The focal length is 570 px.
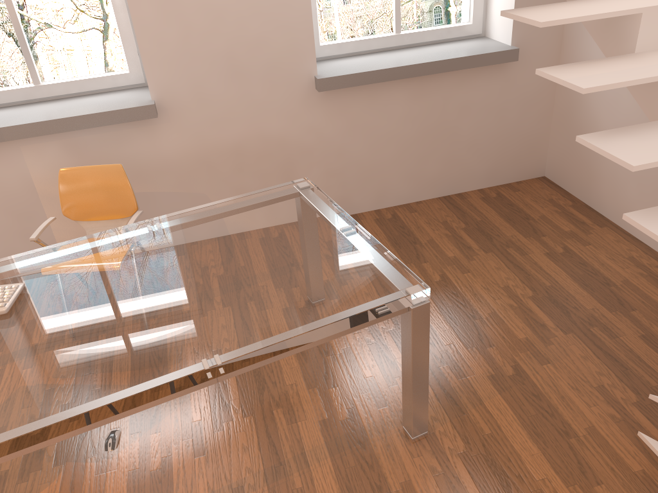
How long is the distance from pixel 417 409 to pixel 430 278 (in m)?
1.16

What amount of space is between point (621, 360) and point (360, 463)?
1.32 meters

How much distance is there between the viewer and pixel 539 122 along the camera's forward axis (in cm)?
405

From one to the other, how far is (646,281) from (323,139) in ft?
6.75

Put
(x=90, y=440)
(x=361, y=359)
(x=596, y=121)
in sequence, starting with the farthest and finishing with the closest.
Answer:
(x=596, y=121) → (x=361, y=359) → (x=90, y=440)

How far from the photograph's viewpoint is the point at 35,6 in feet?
15.4

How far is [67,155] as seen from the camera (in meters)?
3.32

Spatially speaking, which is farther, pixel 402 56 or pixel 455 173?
pixel 455 173

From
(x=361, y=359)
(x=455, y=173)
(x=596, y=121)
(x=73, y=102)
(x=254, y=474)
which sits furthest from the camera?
(x=455, y=173)

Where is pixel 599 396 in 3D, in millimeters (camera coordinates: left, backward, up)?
(-1168, -2458, -647)

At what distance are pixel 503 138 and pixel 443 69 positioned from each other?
772 millimetres

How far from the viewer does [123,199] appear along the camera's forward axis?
9.84ft

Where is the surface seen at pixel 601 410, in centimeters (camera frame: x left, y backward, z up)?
(-114, -239, -69)

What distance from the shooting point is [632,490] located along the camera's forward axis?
207cm

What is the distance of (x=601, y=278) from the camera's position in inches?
125

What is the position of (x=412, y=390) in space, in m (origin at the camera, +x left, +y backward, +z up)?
(-0.32, -2.19, -0.55)

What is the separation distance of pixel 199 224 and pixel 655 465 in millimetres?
2054

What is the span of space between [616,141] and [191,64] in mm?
2285

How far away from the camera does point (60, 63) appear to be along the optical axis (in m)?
4.96

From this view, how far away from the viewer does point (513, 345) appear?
109 inches

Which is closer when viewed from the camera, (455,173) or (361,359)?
(361,359)

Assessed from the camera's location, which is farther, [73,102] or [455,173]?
[455,173]

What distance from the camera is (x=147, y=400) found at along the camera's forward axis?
1672mm
